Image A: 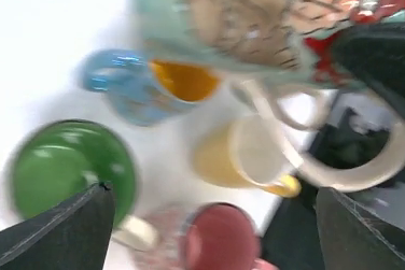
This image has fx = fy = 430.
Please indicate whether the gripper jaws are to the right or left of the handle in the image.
Right
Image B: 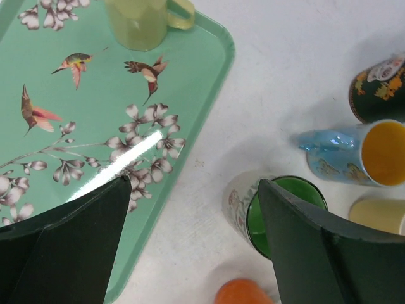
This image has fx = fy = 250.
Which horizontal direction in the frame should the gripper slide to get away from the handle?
Left
